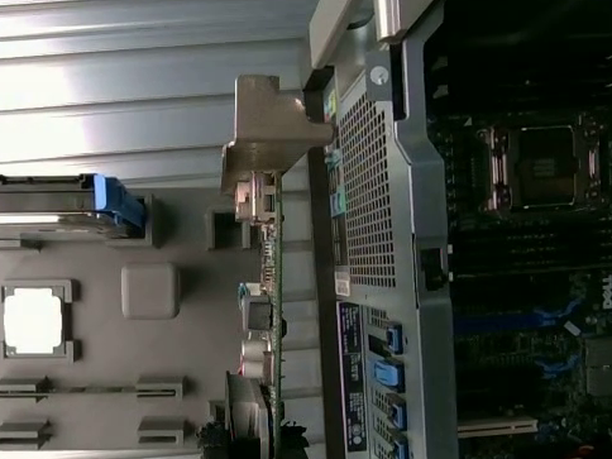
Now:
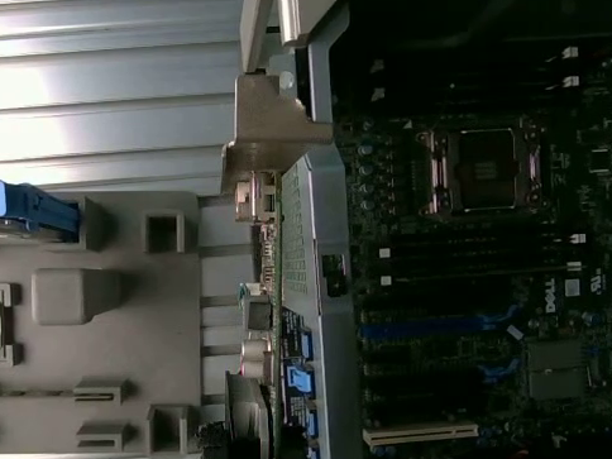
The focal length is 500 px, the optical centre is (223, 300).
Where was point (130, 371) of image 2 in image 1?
[188, 367]
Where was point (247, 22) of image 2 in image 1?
[326, 19]
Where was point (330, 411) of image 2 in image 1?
[426, 404]
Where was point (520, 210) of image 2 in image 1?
[578, 207]
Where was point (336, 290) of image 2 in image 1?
[437, 283]
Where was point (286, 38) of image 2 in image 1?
[383, 34]
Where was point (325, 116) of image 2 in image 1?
[418, 111]
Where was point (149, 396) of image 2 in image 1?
[208, 392]
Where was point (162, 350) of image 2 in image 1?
[221, 347]
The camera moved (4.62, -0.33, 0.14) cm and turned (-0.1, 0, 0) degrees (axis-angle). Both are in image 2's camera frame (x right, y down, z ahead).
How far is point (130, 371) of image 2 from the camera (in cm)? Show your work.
In image 1: (188, 367)
Lens distortion: small
Without the rotation = (188, 367) rotated by (0.1, 0, 0) degrees = (188, 366)
Disparity in x = 188 − 130 = 58 px
Pixels from centre = 188 − 223 = -35 px
Depth = (focal length × move right − pixels from centre × move ahead) ÷ disparity = (500 × 4.62 − (-35) × 0.14) ÷ 58 = (2310 − (-4.9)) ÷ 58 = 2314.9 ÷ 58 = 39.9 cm
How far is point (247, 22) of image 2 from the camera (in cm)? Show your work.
In image 1: (326, 19)
Lens distortion: small
Without the rotation = (326, 19) rotated by (0.1, 0, 0) degrees = (326, 18)
Disparity in x = 326 − 247 = 79 px
Pixels from centre = 326 − 223 = 103 px
Depth = (focal length × move right − pixels from centre × move ahead) ÷ disparity = (500 × 4.62 − 103 × 0.14) ÷ 79 = (2310 − 14.42) ÷ 79 = 2295.58 ÷ 79 = 29.1 cm
